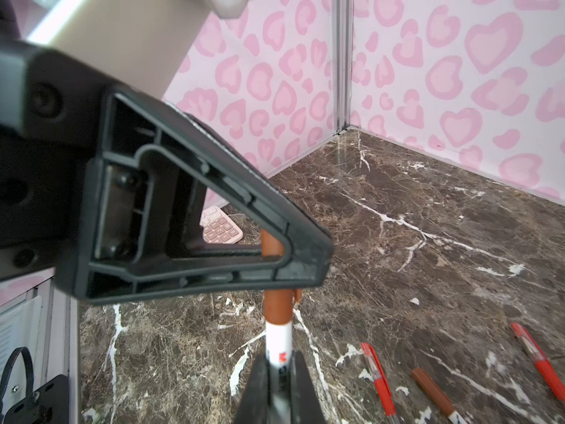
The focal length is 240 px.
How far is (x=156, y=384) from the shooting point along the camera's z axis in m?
0.299

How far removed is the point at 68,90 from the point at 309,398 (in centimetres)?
9.8

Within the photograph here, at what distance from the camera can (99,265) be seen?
0.072m

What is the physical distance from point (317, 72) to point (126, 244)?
0.641m

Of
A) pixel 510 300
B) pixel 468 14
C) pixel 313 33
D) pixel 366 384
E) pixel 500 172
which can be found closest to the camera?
pixel 366 384

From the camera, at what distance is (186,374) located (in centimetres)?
30.2

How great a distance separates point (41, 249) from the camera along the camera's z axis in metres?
0.071

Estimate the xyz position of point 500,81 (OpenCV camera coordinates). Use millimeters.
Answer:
(358, -201, 401)

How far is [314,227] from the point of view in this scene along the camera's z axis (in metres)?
0.077

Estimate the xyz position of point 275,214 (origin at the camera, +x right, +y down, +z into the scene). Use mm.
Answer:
(-2, 1, 76)

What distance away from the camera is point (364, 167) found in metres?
0.528

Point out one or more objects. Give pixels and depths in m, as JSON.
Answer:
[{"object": "held pen", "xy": [279, 340], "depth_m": 0.085}]

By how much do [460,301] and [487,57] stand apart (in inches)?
14.65

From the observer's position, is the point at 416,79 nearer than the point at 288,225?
No

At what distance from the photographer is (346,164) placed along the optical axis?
0.548m

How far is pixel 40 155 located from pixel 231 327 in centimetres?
31.8

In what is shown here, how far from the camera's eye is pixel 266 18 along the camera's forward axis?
481 millimetres

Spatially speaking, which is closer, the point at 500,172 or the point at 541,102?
the point at 541,102
